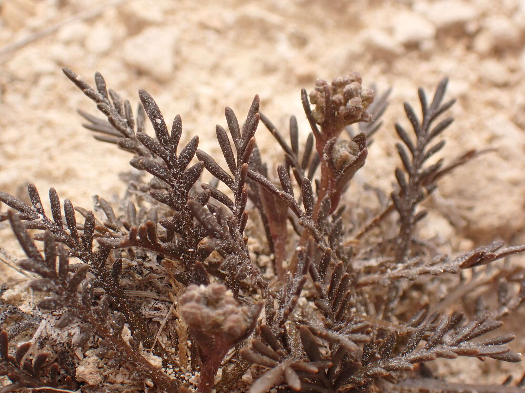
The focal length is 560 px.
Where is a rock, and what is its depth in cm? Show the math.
Location: (151, 52)
Endpoints: (123, 44), (175, 58)
Span in pixels = sqrt((175 - 123)^2 + (58 - 44)^2) = 54 px
Real span ≈ 1.4 cm
Distance = focal length * real span / span in pixels = 560 * 1.4 / 54 = 14.5 cm
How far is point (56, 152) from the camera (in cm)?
12.7
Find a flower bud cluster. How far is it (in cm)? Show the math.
Location: (342, 100)
Endpoints: (310, 101), (373, 99)
Span in pixels = sqrt((373 - 310)^2 + (101 - 99)^2) = 63 px
Real span ≈ 1.0 cm
Distance = focal length * real span / span in pixels = 560 * 1.0 / 63 = 8.9 cm
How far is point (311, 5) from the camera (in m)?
0.16
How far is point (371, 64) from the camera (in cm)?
15.3
